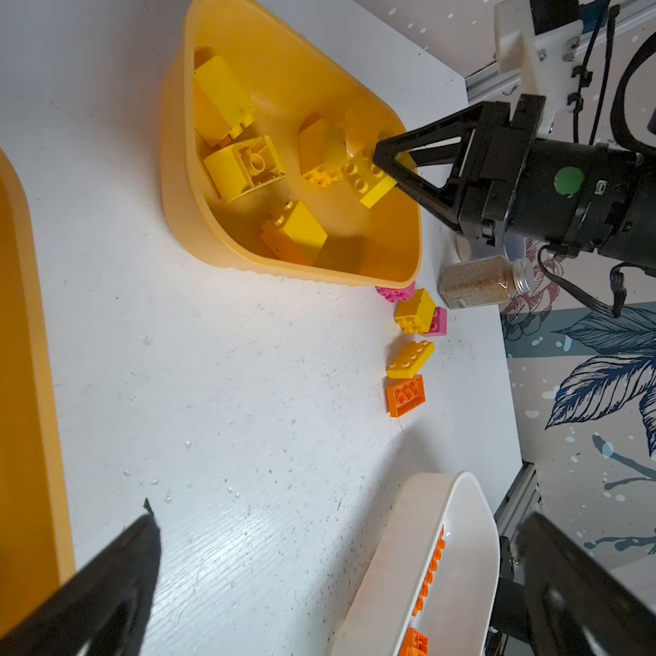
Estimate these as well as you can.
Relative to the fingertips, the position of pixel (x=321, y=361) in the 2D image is higher.
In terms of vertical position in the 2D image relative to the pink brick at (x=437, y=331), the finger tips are further down.
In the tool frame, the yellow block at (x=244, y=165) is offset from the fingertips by 65 millimetres left, 61 millimetres up and 225 millimetres forward.
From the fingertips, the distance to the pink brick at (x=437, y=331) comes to 389 millimetres.
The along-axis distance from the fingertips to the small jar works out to 391 millimetres.
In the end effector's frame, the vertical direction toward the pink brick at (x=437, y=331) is down.
